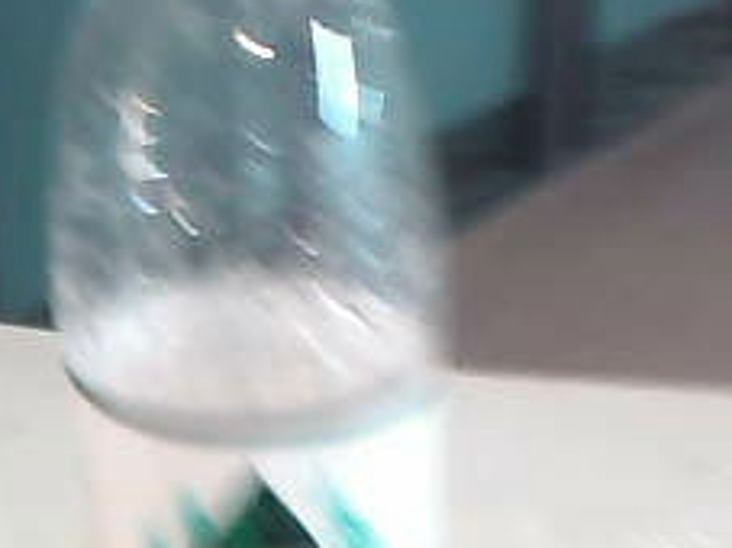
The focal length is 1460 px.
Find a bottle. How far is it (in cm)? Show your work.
Location: (249, 240)
Edges: (53, 301), (440, 301)
Apparent size = 440 - 53 = 387 px
True size ≈ 6.2 cm
Distance = focal length * true size / apparent size = 1460 * 6.2 / 387 = 23.4 cm
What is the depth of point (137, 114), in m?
0.218
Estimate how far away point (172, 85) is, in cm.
21.5
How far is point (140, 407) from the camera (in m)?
0.226
